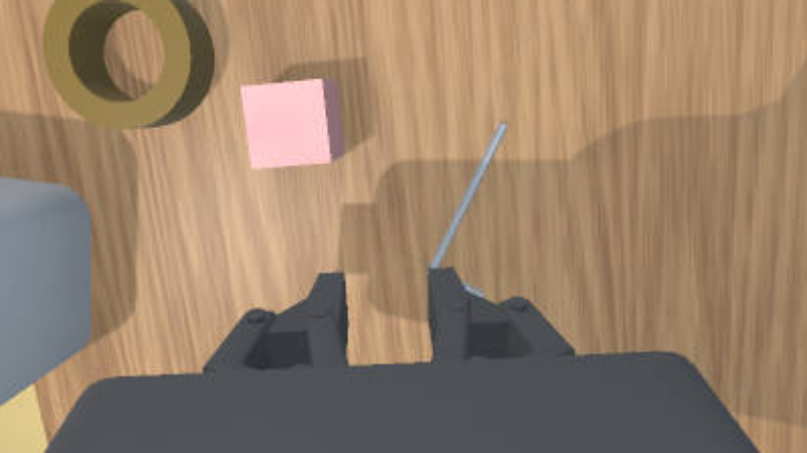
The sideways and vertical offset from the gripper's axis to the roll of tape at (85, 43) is 10 centimetres left and 6 centimetres up.
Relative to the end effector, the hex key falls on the right.
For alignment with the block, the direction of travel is left.
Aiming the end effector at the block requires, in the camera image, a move up.
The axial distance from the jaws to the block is 3 centimetres.
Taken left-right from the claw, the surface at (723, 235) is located 12 centimetres right.
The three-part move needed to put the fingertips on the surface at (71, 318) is 12 centimetres left, 3 centimetres down and 4 centimetres forward.
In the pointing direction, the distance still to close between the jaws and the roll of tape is 6 centimetres.
